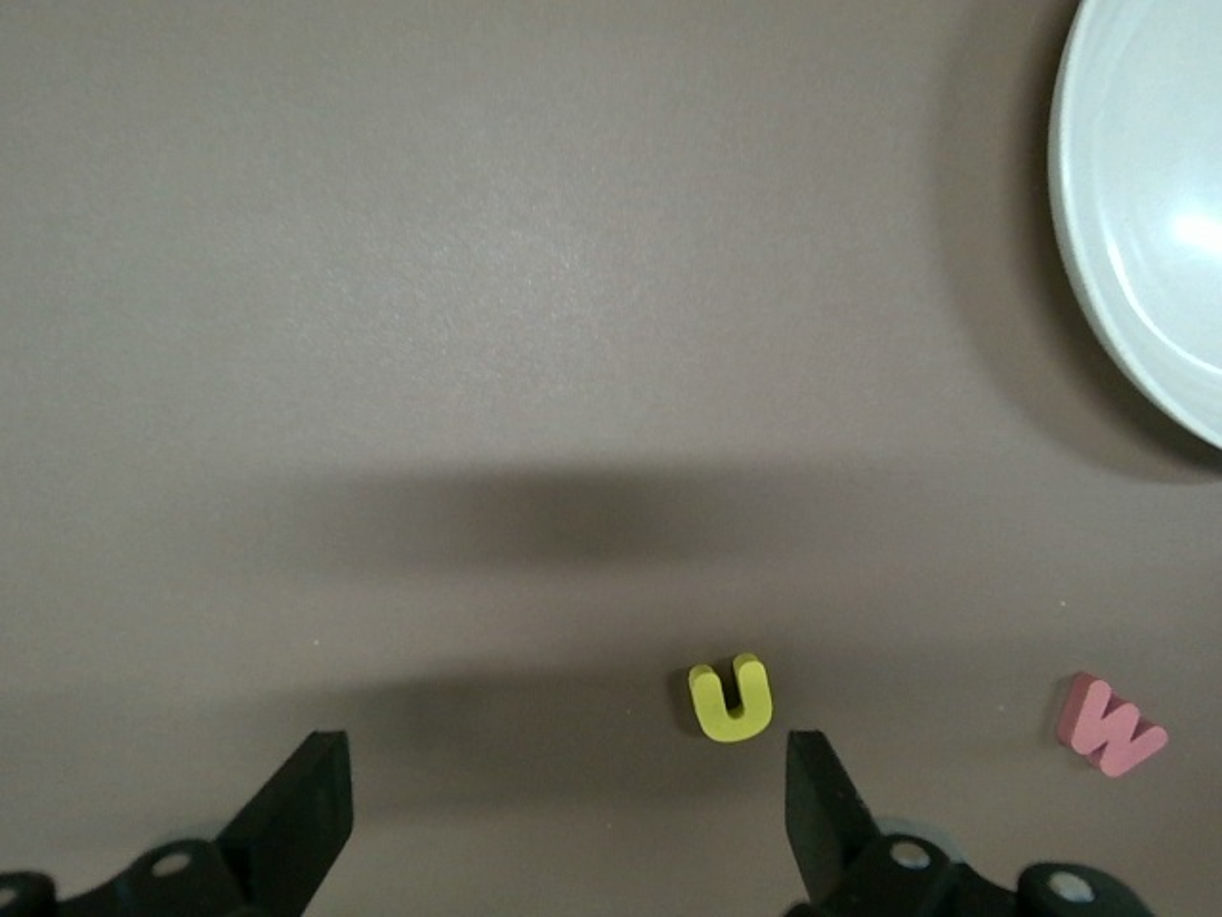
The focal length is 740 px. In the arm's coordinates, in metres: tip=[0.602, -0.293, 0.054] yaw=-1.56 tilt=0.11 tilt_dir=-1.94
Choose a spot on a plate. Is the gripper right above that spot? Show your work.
Plate: at (1135, 144)
Going straight down, the gripper lands at: (561, 644)
Gap right in the image ≈ 0.174 m
Gap up in the image ≈ 0.148 m
Image right, in the arm's axes = (cos(yaw), sin(yaw)) = (cos(-1.56), sin(-1.56)) = (0.011, -1.000)
Image up, in the arm's axes = (-sin(yaw), cos(yaw)) = (1.000, 0.011)
Move = gap right * image right + gap up * image up = 0.174 * (0.011, -1.000) + 0.148 * (1.000, 0.011) = (0.150, -0.172) m
Goal = tip + move = (0.602, -0.293) + (0.150, -0.172) = (0.752, -0.465) m
Length of the move = sqrt(0.150^2 + (-0.172)^2) = 0.228 m
Lined up (within 0.02 m)? 0.228 >= 0.02, so no
